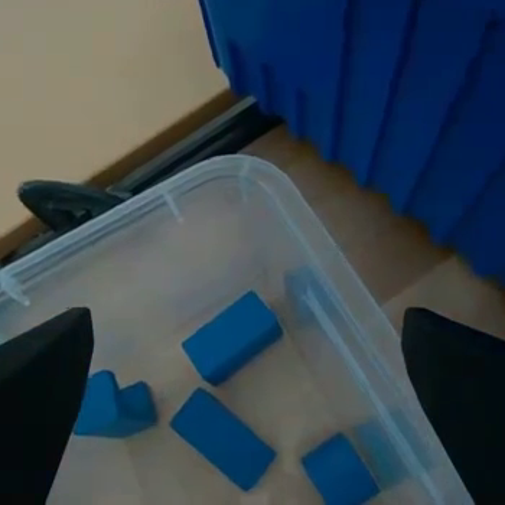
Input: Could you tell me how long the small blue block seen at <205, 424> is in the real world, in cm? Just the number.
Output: 6.5
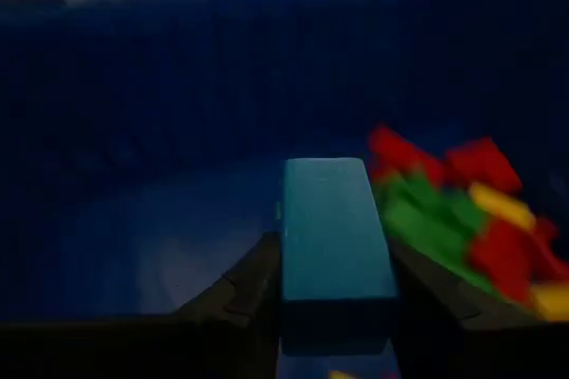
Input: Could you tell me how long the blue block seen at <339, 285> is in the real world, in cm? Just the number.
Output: 6.4
